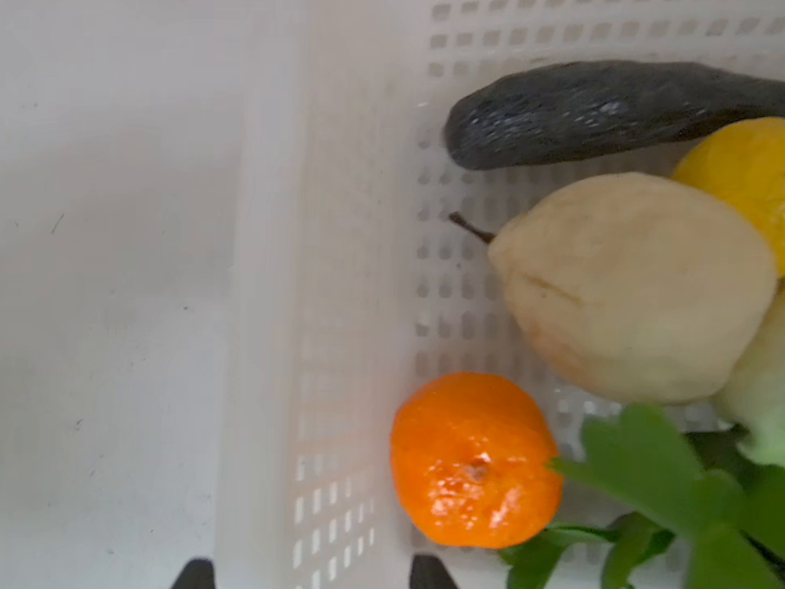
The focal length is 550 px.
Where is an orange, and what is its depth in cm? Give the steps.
Pixel: (470, 459)
Edges: (392, 476), (556, 447)
Size in the image = √((556 − 392)² + (476 − 447)²) = 167 px
Physical size ≈ 5.6 cm
Distance = focal length × physical size / size in the image = 550 × 5.6 / 167 = 18.4 cm
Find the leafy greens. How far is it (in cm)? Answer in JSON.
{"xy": [679, 479], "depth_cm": 13.4}
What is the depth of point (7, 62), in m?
0.295
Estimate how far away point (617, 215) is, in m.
0.178
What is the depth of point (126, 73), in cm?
28.4
